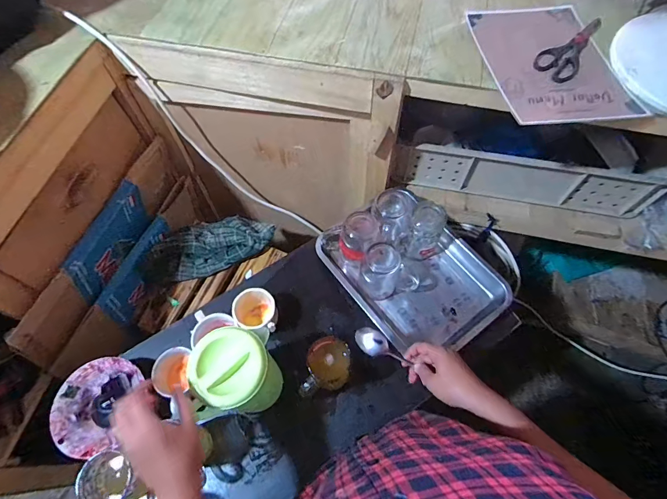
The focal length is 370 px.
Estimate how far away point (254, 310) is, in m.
0.670
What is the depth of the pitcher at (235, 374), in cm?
59.5
